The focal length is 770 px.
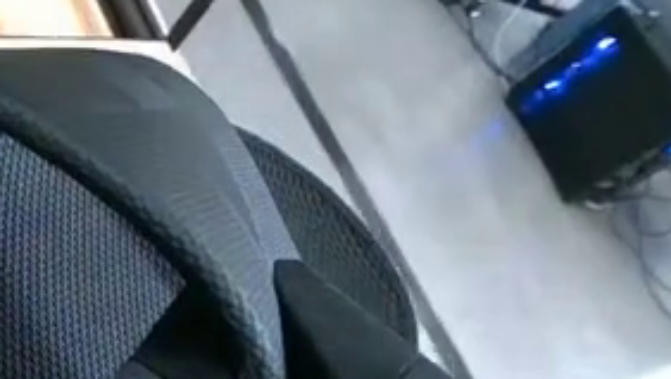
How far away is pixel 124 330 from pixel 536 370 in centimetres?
219.1

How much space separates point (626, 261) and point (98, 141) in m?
2.96

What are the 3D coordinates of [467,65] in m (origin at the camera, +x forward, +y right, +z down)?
(2.957, 0.468, -0.457)

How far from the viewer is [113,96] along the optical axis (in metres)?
0.10

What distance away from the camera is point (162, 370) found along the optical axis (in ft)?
0.23

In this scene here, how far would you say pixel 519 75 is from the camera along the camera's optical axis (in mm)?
3047

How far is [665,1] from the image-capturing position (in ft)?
9.14

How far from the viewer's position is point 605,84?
107.40 inches

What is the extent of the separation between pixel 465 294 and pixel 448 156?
0.51 meters

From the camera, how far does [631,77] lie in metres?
2.68

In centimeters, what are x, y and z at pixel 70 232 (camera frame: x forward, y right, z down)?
(12.5, -4.5, 0.7)

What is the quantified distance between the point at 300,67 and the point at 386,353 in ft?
7.25

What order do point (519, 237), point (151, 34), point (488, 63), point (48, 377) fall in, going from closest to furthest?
1. point (48, 377)
2. point (151, 34)
3. point (519, 237)
4. point (488, 63)

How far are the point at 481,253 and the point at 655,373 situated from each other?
0.70m

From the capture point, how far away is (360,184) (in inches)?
83.83

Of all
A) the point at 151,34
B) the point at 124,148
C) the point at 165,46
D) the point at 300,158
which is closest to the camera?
the point at 124,148

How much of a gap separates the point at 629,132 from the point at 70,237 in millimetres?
2736

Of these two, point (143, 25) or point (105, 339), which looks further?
point (143, 25)

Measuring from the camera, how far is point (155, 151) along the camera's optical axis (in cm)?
9.5

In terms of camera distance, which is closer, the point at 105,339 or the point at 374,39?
the point at 105,339

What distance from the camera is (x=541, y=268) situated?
249.6cm

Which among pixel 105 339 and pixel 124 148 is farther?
pixel 105 339

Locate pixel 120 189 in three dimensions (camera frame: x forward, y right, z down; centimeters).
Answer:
(8.1, -2.3, 0.0)
